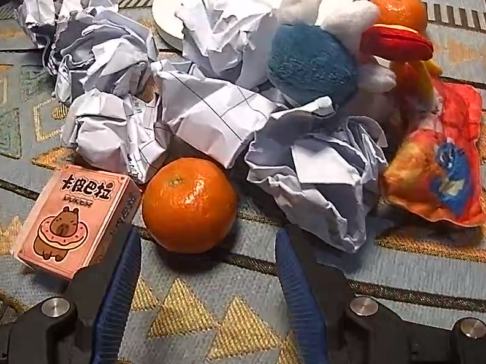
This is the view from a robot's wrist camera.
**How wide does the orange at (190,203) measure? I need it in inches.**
1.5

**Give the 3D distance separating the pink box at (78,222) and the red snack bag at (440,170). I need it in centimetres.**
15.5

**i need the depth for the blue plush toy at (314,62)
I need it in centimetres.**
12.8

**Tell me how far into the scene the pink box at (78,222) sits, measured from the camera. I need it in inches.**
6.3

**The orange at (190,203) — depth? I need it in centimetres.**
14.4

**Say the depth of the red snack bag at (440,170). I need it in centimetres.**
12.8

